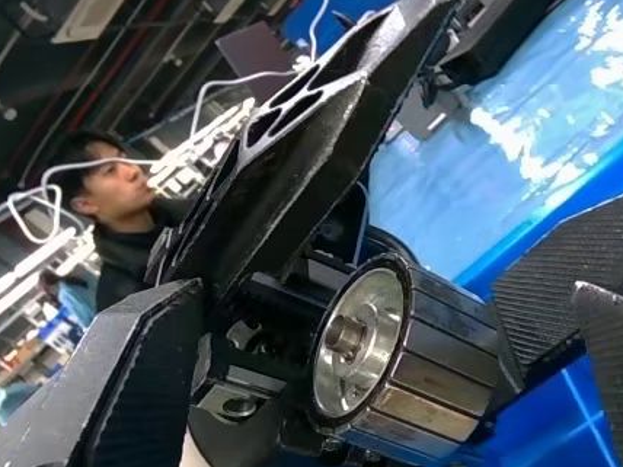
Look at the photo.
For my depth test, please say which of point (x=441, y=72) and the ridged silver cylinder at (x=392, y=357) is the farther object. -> Point (x=441, y=72) is further away.
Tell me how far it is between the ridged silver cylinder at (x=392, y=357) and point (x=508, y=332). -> ~4cm
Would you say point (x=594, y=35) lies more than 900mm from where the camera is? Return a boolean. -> False
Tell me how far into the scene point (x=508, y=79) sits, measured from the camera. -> That's 67cm.
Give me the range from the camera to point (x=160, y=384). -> Close to 8cm.
